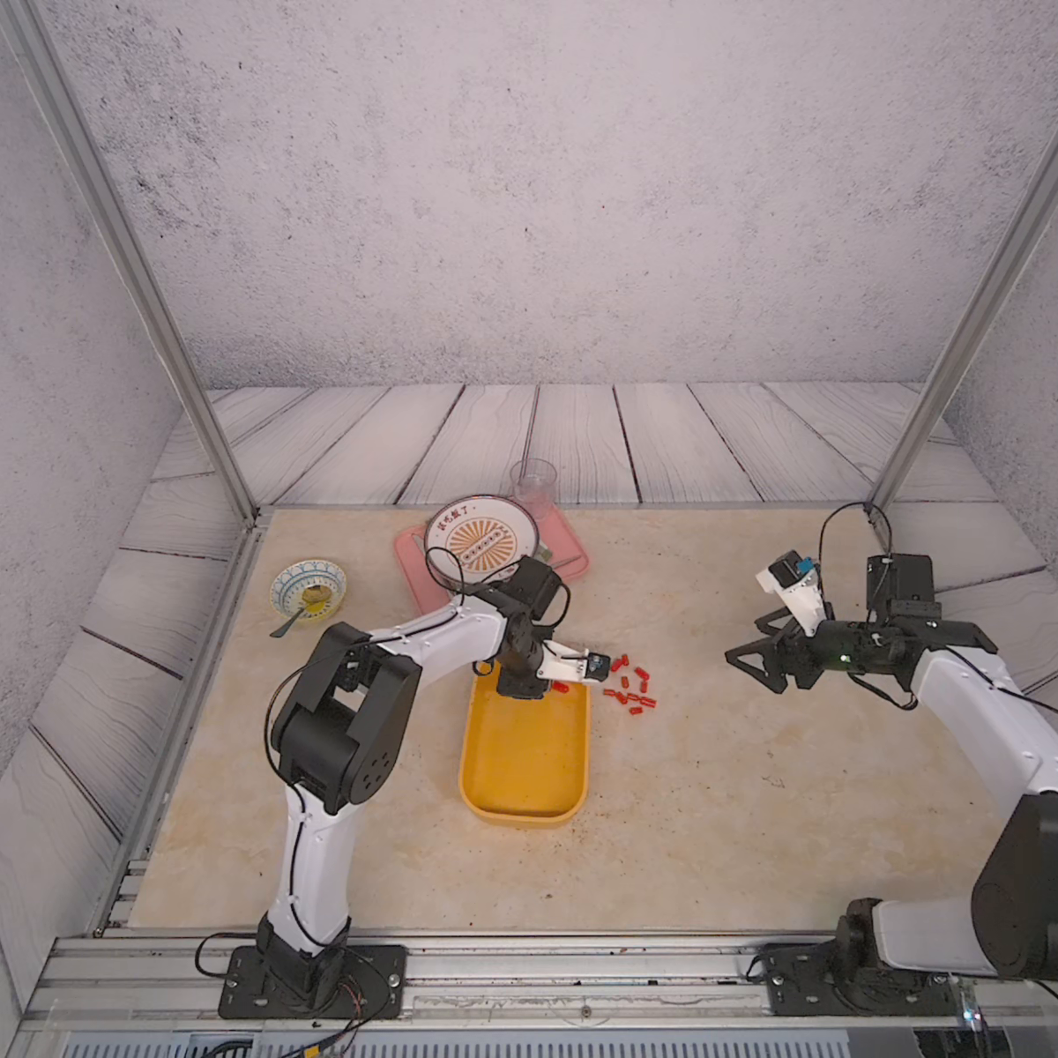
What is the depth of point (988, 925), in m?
0.465
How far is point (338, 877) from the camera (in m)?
0.625
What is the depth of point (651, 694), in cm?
99.1
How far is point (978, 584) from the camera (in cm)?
100.7
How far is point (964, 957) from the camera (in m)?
0.519
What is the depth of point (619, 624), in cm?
106.6
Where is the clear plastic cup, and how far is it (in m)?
(533, 480), 1.223 m
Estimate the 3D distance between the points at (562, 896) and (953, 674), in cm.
50.8
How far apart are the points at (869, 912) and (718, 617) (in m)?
0.494
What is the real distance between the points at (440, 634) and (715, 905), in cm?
49.9
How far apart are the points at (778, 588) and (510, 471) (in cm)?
56.2
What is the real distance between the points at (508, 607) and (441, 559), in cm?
42.4
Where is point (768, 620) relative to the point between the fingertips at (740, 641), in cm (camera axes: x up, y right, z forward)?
2.6, 3.9, 0.9
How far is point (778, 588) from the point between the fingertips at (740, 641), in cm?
11.1
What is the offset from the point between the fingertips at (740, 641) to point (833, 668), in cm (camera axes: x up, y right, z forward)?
-1.8, 7.2, -10.0
